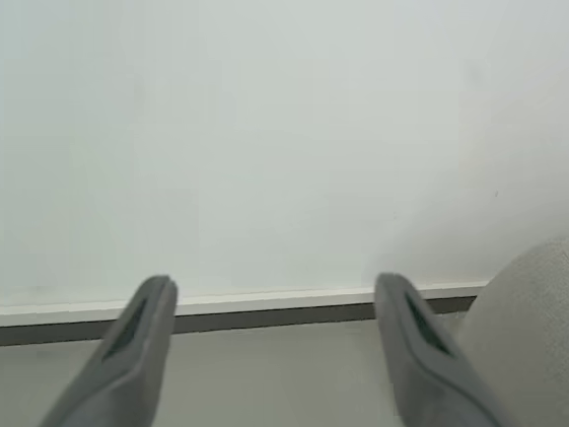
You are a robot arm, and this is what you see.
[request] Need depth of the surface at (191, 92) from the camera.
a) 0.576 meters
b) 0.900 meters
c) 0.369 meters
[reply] a
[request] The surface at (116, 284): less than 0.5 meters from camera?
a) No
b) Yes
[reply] a
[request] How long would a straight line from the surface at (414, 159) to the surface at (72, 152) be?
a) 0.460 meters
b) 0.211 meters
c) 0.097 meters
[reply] a
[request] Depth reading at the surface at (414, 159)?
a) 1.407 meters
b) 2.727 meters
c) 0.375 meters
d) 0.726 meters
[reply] d
